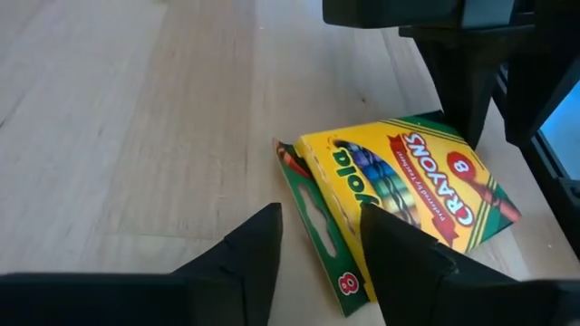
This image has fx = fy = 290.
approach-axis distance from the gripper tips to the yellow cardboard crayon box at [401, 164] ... 35 mm.
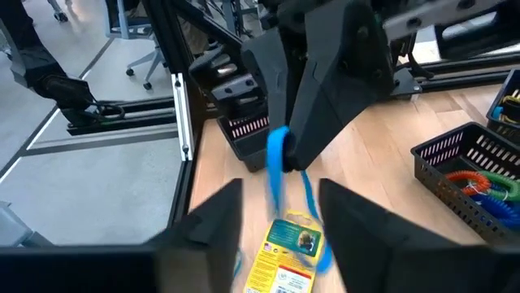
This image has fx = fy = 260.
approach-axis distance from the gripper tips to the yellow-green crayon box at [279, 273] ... 134 mm.
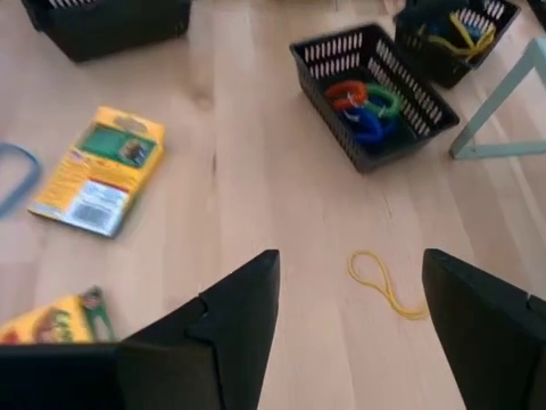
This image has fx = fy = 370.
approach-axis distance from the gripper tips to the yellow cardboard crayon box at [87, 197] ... 197 mm.
